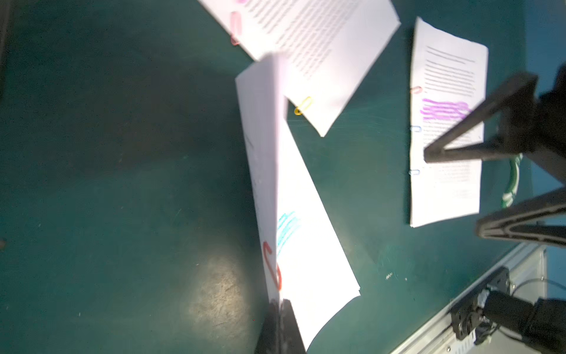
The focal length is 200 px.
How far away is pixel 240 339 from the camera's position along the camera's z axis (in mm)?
235

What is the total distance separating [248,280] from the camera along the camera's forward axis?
0.232m

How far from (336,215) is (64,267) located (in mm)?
284

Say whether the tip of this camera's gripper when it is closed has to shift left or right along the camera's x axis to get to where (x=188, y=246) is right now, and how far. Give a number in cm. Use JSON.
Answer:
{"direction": "left", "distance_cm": 9.4}

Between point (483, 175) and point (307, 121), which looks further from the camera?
point (483, 175)

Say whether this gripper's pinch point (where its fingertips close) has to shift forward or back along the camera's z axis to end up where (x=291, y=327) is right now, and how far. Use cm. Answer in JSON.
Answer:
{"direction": "back", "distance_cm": 2.1}

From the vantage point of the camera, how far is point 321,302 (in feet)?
0.893

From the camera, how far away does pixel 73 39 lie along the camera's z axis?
160mm

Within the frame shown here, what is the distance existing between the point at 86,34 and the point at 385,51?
33.5 centimetres

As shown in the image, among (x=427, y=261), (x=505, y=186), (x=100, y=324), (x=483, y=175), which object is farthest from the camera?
(x=505, y=186)

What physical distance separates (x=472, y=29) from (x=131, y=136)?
545 millimetres

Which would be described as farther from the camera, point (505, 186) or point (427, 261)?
point (505, 186)

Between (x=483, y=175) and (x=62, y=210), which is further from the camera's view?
(x=483, y=175)

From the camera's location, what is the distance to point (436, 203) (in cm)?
34.6

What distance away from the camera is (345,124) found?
0.865ft

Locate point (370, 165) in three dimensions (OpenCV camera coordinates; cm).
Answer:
(13.3, -3.7, 28.6)

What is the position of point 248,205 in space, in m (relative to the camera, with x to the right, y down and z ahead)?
(-0.035, 0.014, 0.224)

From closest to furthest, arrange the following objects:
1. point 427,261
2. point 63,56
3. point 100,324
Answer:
point 63,56
point 100,324
point 427,261

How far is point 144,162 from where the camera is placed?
184 mm

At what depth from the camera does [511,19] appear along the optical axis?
389 millimetres

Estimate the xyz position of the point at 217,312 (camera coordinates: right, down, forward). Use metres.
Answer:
(-0.068, 0.125, 0.222)

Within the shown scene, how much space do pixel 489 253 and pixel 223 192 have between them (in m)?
0.575

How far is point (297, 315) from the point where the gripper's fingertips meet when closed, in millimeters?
191

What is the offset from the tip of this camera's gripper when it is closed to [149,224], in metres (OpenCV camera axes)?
(-0.125, -0.022, 0.095)

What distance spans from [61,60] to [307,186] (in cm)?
24.6

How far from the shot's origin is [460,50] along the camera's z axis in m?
0.339

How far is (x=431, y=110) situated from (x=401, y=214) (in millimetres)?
166
